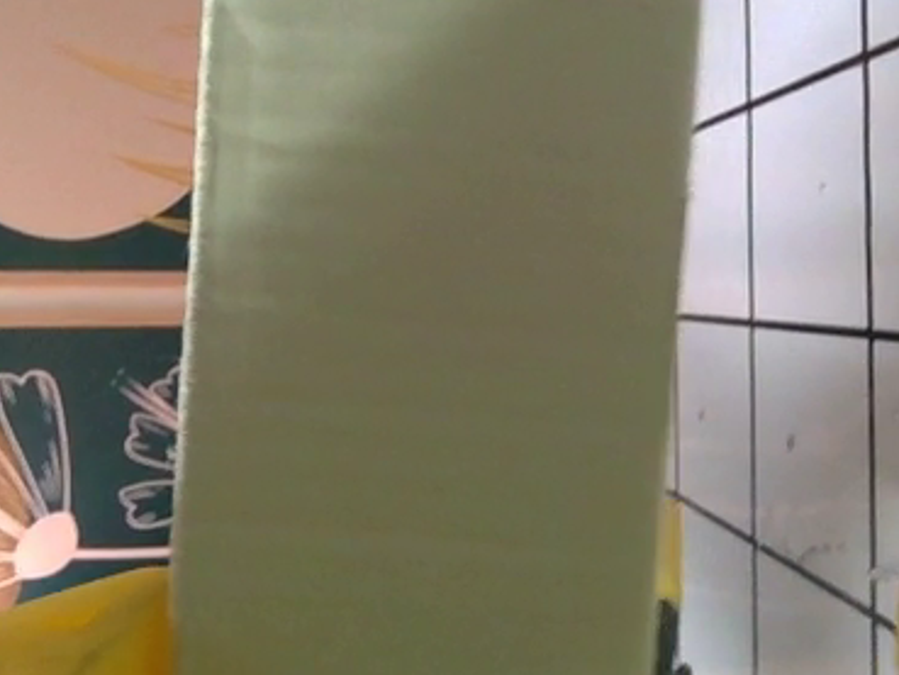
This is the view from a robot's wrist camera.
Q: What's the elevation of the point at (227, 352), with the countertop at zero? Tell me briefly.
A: It's 0.197 m up.
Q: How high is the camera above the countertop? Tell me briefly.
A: The camera is at 0.189 m.
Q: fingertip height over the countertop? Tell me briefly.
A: I'd estimate 0.169 m.
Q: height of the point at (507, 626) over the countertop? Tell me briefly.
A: Its height is 0.175 m.
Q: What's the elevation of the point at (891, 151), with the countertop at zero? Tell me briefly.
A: Its height is 0.000 m.
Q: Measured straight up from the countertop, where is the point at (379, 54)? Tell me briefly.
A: Its height is 0.186 m.
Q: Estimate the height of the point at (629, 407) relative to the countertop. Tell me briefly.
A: Its height is 0.166 m.
